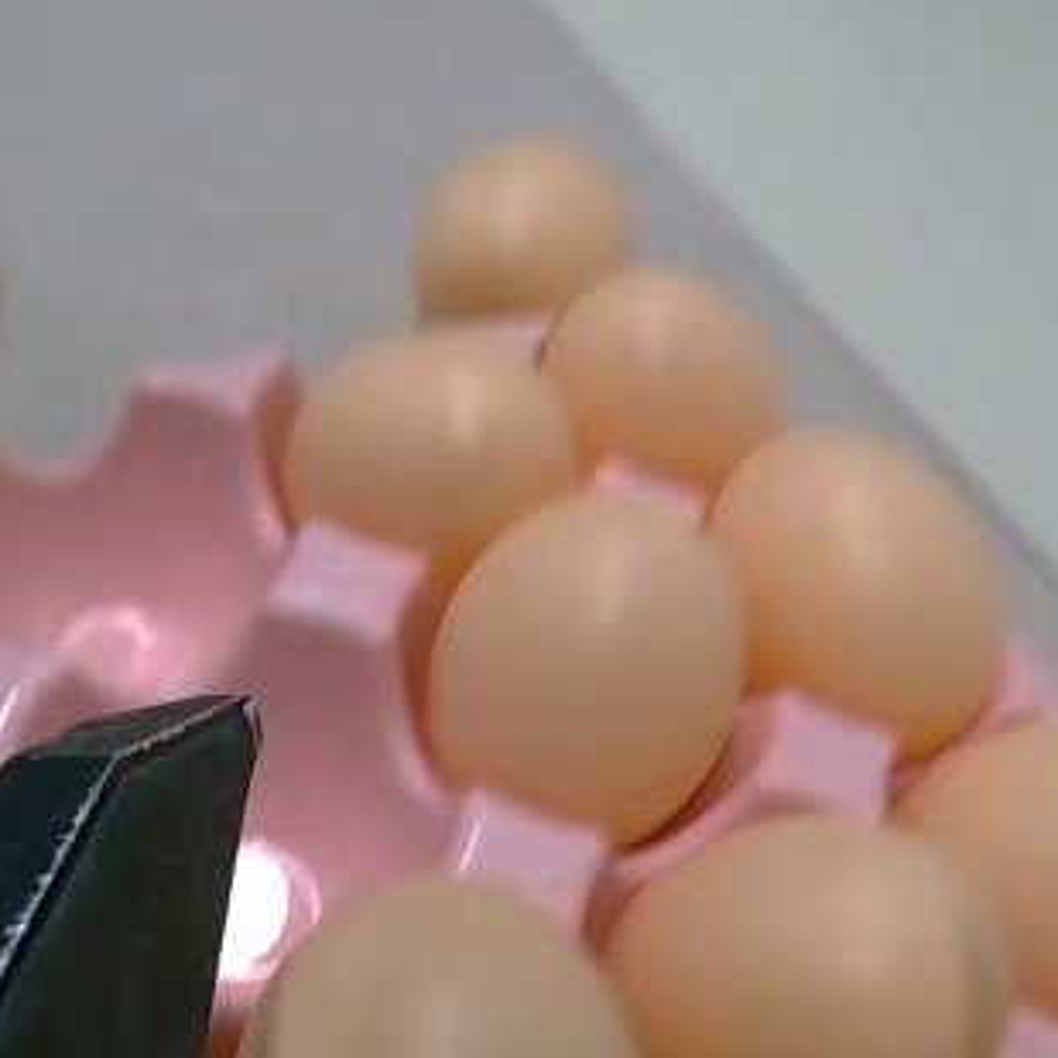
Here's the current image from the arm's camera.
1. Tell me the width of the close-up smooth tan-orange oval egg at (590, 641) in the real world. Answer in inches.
1.5 inches
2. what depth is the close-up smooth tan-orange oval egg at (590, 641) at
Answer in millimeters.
167 millimeters
